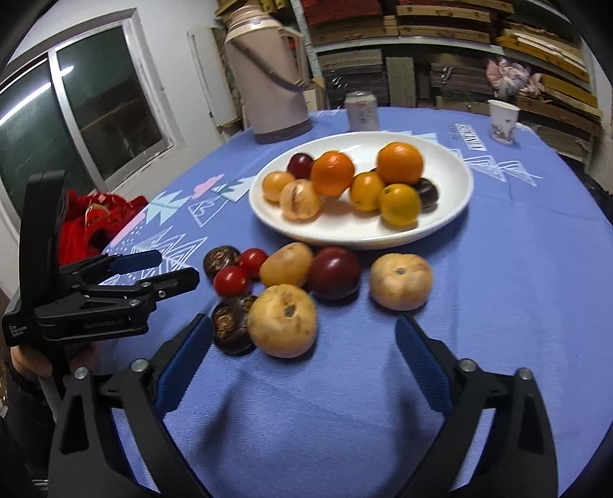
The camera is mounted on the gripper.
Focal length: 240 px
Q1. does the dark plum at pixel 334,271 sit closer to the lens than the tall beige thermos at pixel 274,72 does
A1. Yes

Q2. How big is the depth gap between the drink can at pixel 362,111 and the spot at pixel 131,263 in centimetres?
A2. 20

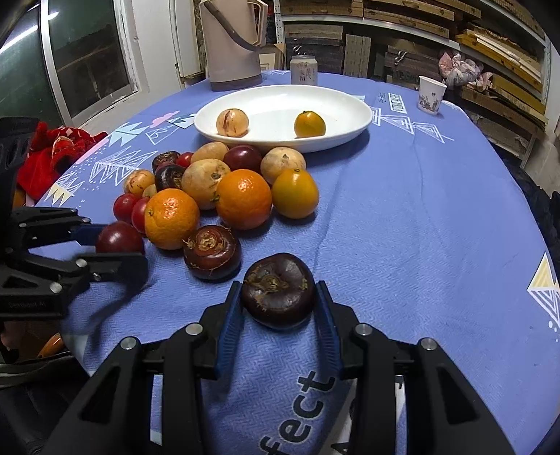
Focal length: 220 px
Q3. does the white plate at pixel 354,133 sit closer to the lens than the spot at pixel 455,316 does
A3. No

